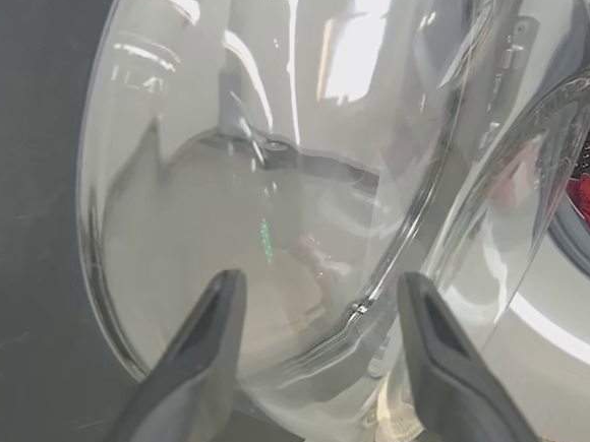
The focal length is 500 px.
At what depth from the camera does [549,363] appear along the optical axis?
0.487 metres

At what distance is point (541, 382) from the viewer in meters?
0.502

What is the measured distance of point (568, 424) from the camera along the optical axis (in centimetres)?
50.8

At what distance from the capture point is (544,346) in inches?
19.01

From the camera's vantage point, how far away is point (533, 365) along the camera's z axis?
1.637ft
